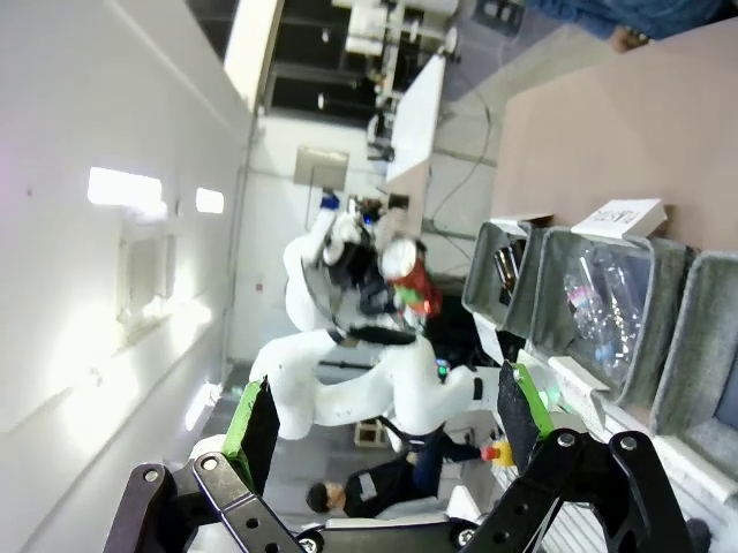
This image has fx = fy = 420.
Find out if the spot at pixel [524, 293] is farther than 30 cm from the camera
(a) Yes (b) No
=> a
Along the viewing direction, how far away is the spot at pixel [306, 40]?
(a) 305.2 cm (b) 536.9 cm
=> b
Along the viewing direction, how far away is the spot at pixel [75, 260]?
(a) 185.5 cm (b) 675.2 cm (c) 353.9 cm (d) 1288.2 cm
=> a
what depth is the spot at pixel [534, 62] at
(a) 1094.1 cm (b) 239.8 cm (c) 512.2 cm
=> b
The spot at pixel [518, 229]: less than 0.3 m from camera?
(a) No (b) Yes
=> a
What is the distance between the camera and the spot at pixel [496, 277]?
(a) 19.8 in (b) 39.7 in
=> b
